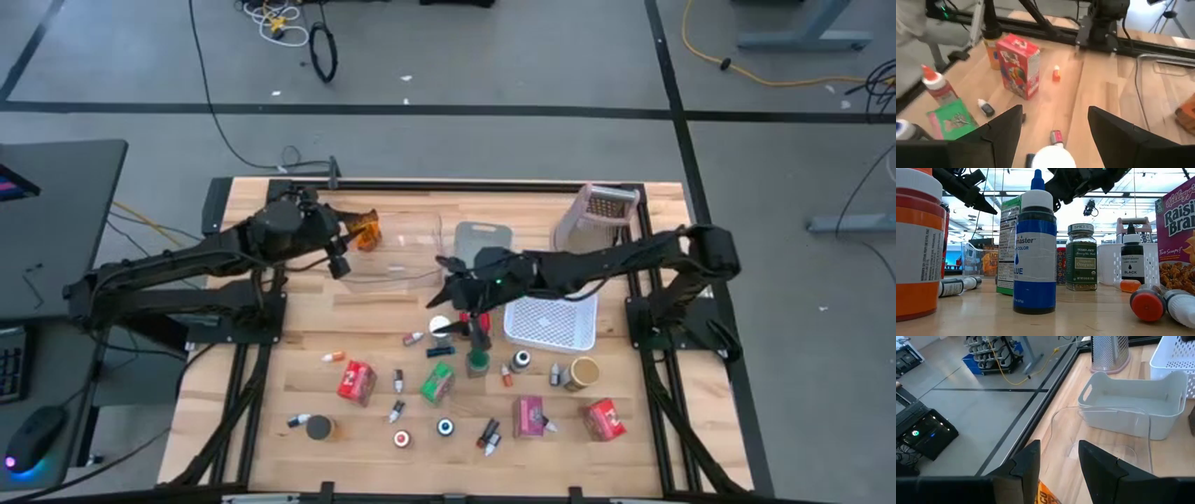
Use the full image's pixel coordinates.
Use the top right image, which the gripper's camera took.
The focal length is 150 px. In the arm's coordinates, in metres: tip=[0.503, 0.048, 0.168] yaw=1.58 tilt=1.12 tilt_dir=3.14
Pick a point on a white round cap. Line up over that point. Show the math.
White round cap: at (1055, 157)
Where the gripper would land: (1051, 149)
Offset right in the picture ≈ 0.003 m
Offset up in the picture ≈ -0.009 m
Picture right, in the arm's axes = (cos(yaw), sin(yaw)) = (cos(1.58), sin(1.58)) = (-0.009, 1.000)
Picture up, in the arm's axes = (-sin(yaw), cos(yaw)) = (-1.000, -0.009)
Move = offset right × picture right + offset up × picture up = 0.003 × (-0.009, 1.000) + (-0.009) × (-1.000, -0.009) = (0.009, 0.003) m
Goal = tip + move = (0.503, 0.048) + (0.009, 0.003) = (0.512, 0.051) m
Distance to move = √(0.009² + 0.003²) = 0.009 m
Lined up already (within 0.02 m)? 0.009 < 0.02, so yes
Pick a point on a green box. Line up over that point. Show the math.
Green box: at (949, 118)
Where the gripper would land: (1051, 149)
Offset right in the picture ≈ -0.112 m
Offset up in the picture ≈ 0.023 m
Picture right, in the arm's axes = (cos(yaw), sin(yaw)) = (cos(1.58), sin(1.58)) = (-0.009, 1.000)
Picture up, in the arm's axes = (-sin(yaw), cos(yaw)) = (-1.000, -0.009)
Move = offset right × picture right + offset up × picture up = -0.112 × (-0.009, 1.000) + 0.023 × (-1.000, -0.009) = (-0.022, -0.112) m
Goal = tip + move = (0.503, 0.048) + (-0.022, -0.112) = (0.481, -0.064) m
Distance to move = √((-0.022)² + (-0.112)²) = 0.114 m
Lined up already (within 0.02 m)? 0.114 ≥ 0.02, so no
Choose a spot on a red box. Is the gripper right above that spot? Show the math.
Red box: at (1020, 65)
Where the gripper would land: (1051, 149)
Offset right in the picture ≈ -0.052 m
Offset up in the picture ≈ 0.152 m
Picture right, in the arm's axes = (cos(yaw), sin(yaw)) = (cos(1.58), sin(1.58)) = (-0.009, 1.000)
Picture up, in the arm's axes = (-sin(yaw), cos(yaw)) = (-1.000, -0.009)
Move = offset right × picture right + offset up × picture up = -0.052 × (-0.009, 1.000) + 0.152 × (-1.000, -0.009) = (-0.152, -0.053) m
Goal = tip + move = (0.503, 0.048) + (-0.152, -0.053) = (0.351, -0.005) m
Distance to move = √((-0.152)² + (-0.053)²) = 0.161 m
Lined up (within 0.02 m)? 0.161 ≥ 0.02, so no
